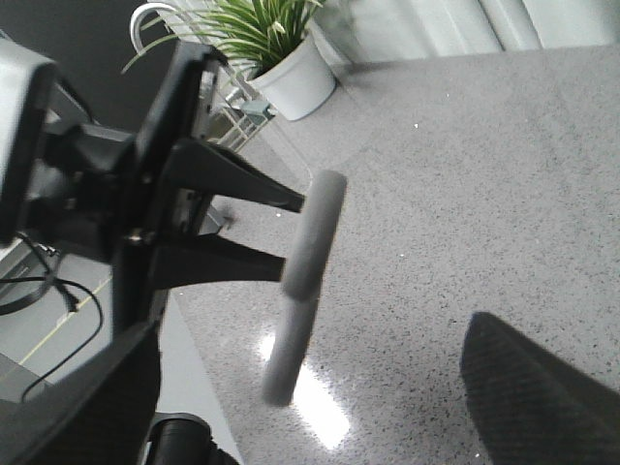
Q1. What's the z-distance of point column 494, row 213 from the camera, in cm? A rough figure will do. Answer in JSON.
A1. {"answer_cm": 49}

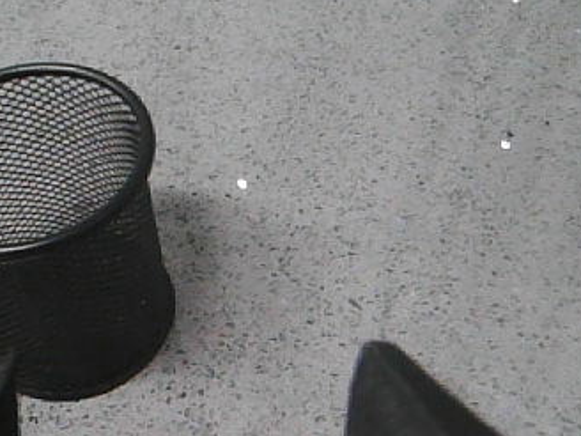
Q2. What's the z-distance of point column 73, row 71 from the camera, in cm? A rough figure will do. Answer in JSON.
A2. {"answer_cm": 31}

